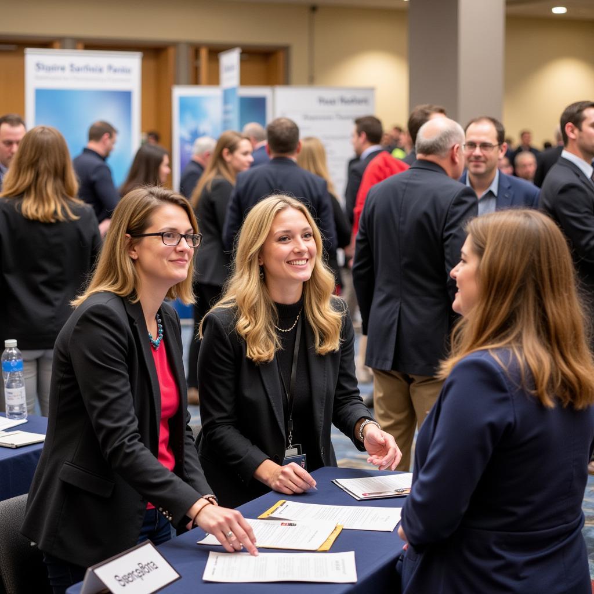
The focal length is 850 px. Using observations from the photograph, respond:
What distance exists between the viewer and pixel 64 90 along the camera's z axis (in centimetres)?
762

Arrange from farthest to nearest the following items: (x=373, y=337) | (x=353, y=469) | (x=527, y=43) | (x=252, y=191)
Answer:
1. (x=527, y=43)
2. (x=252, y=191)
3. (x=373, y=337)
4. (x=353, y=469)

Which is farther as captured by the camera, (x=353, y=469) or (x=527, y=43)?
(x=527, y=43)

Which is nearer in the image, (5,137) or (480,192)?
(480,192)

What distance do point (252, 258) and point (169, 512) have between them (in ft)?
2.97

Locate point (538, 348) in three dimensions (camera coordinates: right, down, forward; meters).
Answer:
(0.43, 0.09, 1.52)

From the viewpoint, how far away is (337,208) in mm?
5414

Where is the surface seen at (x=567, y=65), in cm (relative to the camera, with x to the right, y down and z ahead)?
(479, -411, 1516)

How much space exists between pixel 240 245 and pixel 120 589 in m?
1.28

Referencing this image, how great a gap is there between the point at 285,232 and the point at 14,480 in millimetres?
1086

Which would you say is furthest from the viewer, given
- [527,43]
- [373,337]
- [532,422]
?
[527,43]

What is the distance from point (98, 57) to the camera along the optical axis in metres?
7.60

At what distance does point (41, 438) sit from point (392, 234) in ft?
5.19

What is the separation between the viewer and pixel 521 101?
1512 cm

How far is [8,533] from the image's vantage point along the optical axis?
203cm

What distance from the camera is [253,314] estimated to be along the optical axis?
248cm

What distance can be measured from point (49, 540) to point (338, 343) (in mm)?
1004

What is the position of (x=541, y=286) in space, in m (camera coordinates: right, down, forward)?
(0.44, -0.02, 1.53)

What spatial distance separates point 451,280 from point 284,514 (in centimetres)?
160

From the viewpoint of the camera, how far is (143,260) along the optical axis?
2.12 meters

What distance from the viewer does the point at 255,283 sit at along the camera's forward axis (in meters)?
2.52

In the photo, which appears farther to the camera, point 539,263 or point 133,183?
point 133,183

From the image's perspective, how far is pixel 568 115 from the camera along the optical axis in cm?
416
